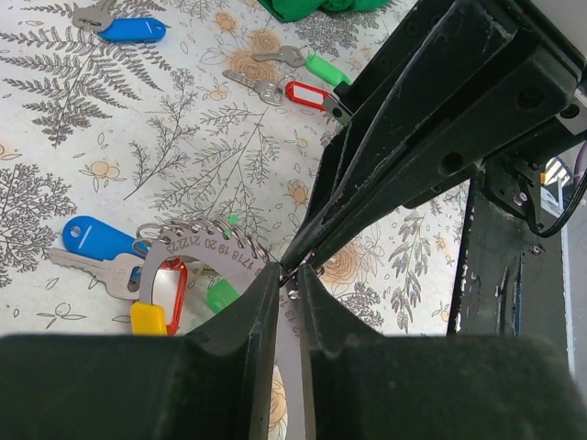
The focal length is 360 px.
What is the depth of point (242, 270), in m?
0.16
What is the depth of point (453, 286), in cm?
29.4
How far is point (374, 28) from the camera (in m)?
0.41
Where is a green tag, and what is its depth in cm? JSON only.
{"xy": [316, 64], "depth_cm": 33.0}
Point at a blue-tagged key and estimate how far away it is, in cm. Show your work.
Pixel: (148, 29)
Edges: (105, 30), (165, 30)
Apparent size = 165 - 105 = 60 px
Actual size ~ 4.2 cm
Distance = focal length * actual size / apparent size = 360 * 4.2 / 60 = 25.2 cm
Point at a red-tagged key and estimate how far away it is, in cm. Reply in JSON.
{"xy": [303, 93], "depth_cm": 31.1}
